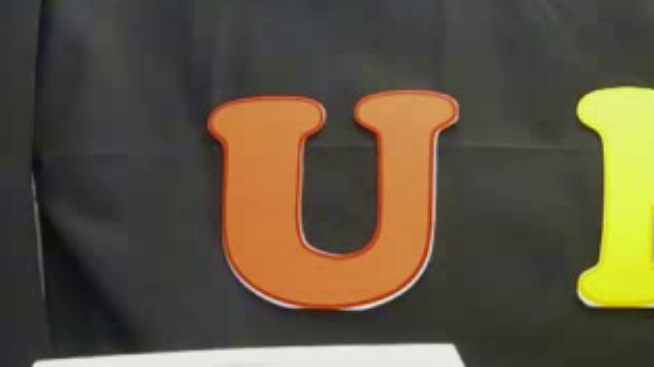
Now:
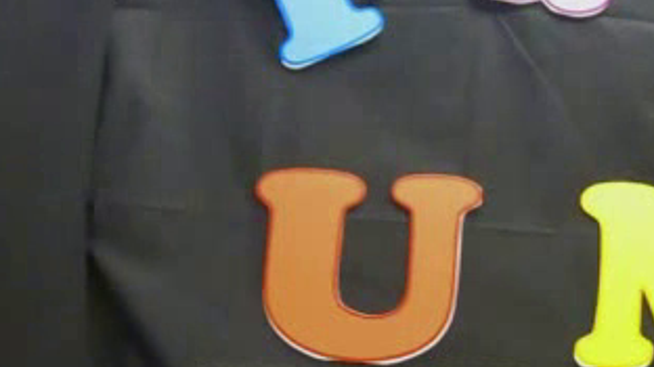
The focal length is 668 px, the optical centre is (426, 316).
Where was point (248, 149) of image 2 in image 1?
[198, 83]
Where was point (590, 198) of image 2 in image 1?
[588, 107]
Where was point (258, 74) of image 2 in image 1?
[205, 2]
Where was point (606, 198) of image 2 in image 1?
[607, 106]
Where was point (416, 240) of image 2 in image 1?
[385, 166]
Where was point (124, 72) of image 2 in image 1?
[66, 18]
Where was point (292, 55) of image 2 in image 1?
out of view
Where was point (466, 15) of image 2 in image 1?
out of view
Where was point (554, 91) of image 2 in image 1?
out of view
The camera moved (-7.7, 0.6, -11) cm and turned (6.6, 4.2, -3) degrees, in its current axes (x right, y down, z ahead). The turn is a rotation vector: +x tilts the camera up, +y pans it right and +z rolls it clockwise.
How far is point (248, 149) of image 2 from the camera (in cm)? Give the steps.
Same point in image 1: (198, 83)
Lens distortion: too large to triangulate
Depth: about 88.0 cm
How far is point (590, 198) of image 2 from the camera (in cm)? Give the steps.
Same point in image 1: (588, 107)
Lens distortion: too large to triangulate
Depth: about 85.6 cm
